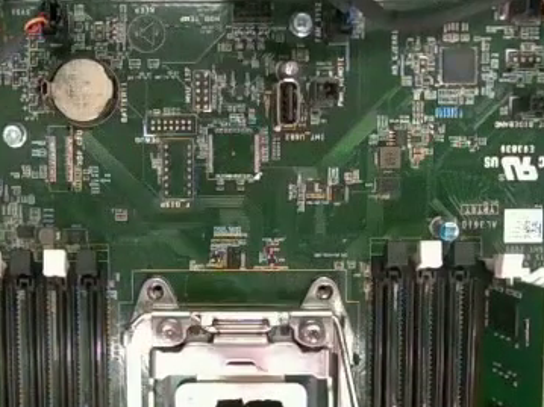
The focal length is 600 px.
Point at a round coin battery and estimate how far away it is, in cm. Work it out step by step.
Location: (82, 88)
Opposite edges: (58, 65), (109, 115)
Size in pixels = √((109 − 58)² + (115 − 65)²) = 71 px
Real size ≈ 2.2 cm
Depth = focal length × real size / size in pixels = 600 × 2.2 / 71 = 18.6 cm
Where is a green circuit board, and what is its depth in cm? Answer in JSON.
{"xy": [229, 177], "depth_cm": 19.9}
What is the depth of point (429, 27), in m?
0.196
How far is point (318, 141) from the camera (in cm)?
19.8
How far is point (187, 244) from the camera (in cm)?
20.0
